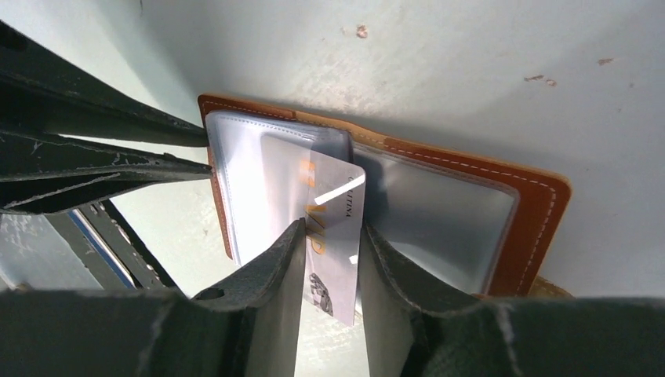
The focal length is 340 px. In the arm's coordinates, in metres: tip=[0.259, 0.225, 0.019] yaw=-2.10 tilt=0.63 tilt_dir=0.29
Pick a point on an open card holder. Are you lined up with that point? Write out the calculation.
Open card holder: at (541, 213)
Spot straight below the gripper: (331, 227)
Gap right in the picture: about 0.076 m
Gap up in the picture: about 0.024 m
Picture right, in the arm's axes = (cos(yaw), sin(yaw)) = (cos(-2.10), sin(-2.10)) = (-0.505, -0.863)
Picture up, in the arm's axes = (-sin(yaw), cos(yaw)) = (0.863, -0.505)
Move = gap right * picture right + gap up * picture up = 0.076 * (-0.505, -0.863) + 0.024 * (0.863, -0.505) = (-0.018, -0.078) m
Goal = tip + move = (0.259, 0.225) + (-0.018, -0.078) = (0.241, 0.147) m
Distance to move = sqrt((-0.018)^2 + (-0.078)^2) = 0.080 m
Lined up (within 0.02 m)? 0.080 >= 0.02, so no
